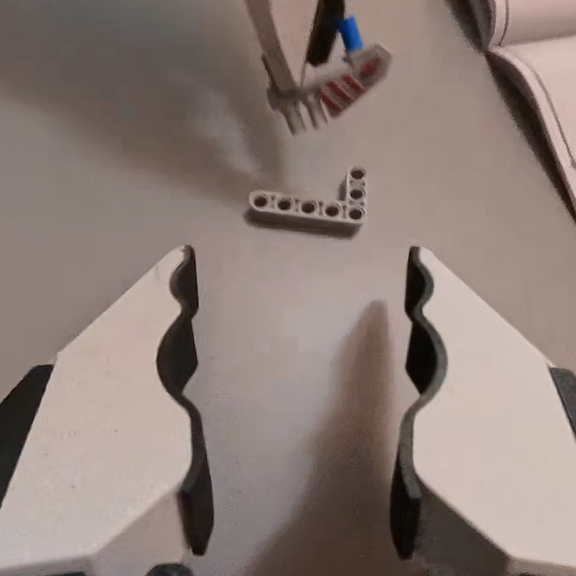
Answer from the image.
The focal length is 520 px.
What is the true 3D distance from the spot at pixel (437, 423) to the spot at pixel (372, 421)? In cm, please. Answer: 8 cm
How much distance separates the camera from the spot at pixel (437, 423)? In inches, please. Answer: 3 in
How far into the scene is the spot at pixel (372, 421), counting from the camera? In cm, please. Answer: 16 cm
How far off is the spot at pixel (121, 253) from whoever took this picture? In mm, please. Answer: 169 mm
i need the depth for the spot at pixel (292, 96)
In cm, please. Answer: 15 cm
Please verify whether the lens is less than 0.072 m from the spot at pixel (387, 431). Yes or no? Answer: no
